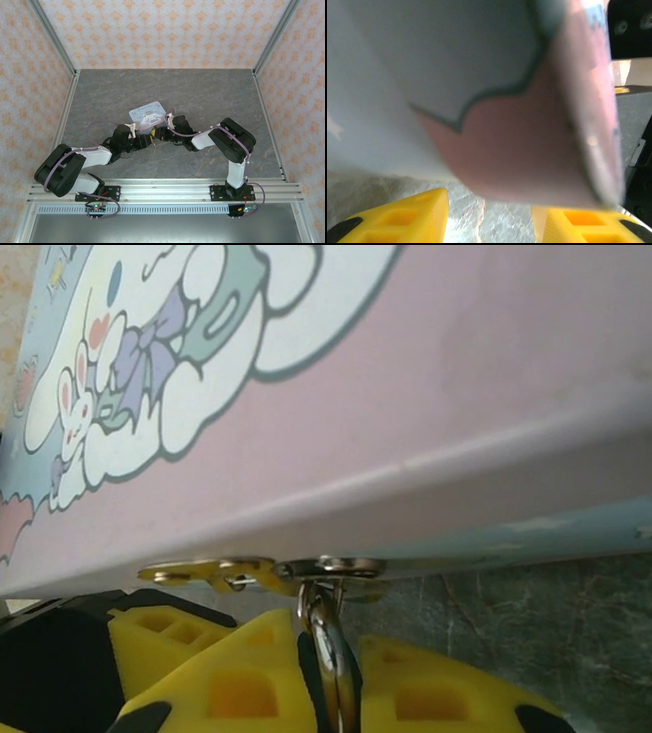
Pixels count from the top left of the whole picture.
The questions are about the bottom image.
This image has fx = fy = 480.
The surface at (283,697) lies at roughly 2.7 in from the camera.
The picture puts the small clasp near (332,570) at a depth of 2.8 in.
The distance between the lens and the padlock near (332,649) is 2.9 in.
